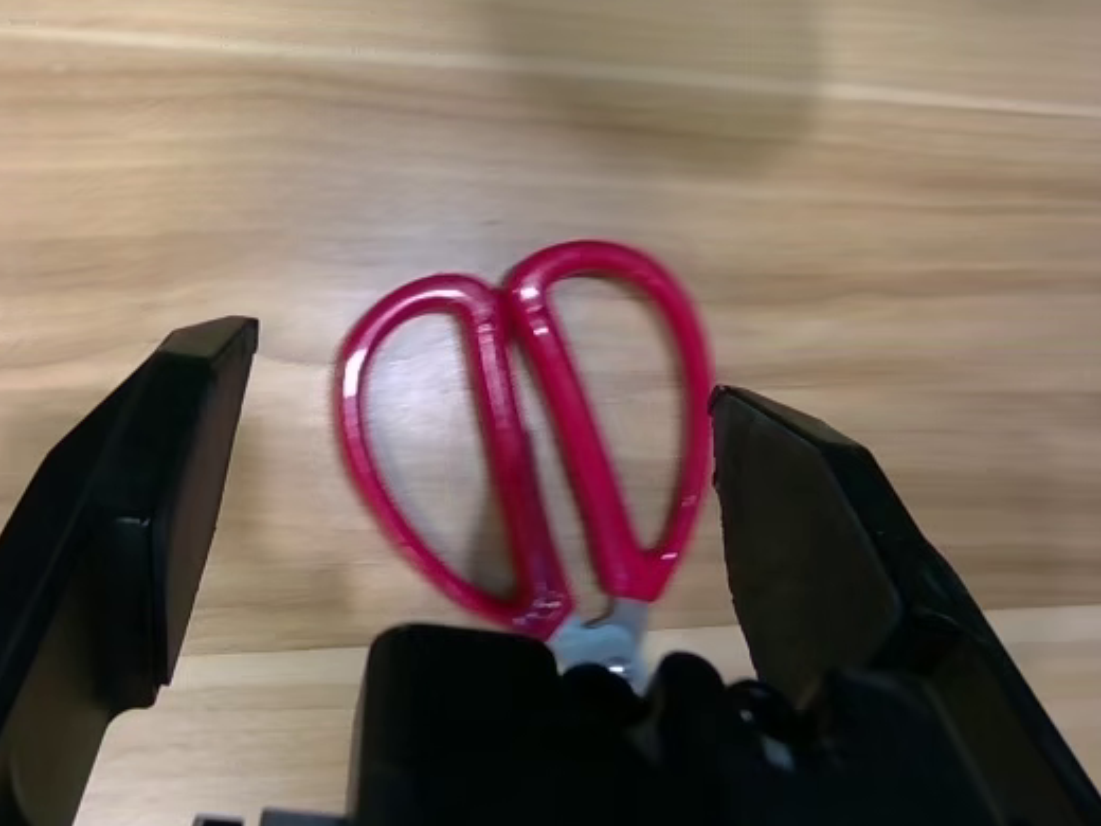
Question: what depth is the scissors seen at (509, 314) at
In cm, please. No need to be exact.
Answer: 19 centimetres

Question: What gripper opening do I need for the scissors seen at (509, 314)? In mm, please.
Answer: 87 millimetres

